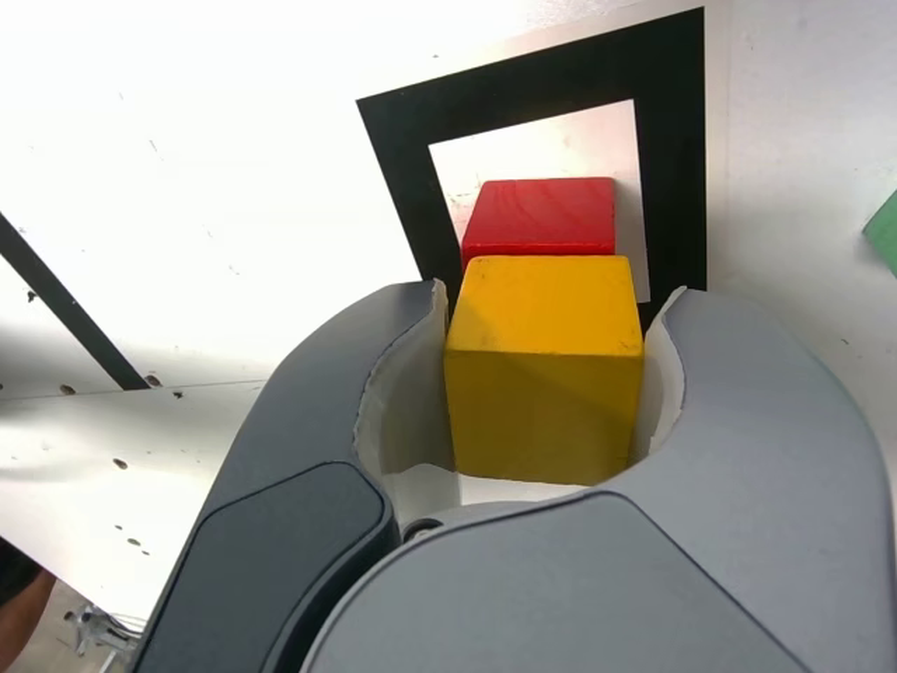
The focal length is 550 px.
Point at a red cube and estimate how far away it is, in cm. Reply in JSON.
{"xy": [540, 219], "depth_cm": 15.0}
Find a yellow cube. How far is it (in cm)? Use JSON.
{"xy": [543, 366], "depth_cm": 10.8}
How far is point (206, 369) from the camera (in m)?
0.266
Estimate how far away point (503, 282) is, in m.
0.124
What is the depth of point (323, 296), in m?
0.220
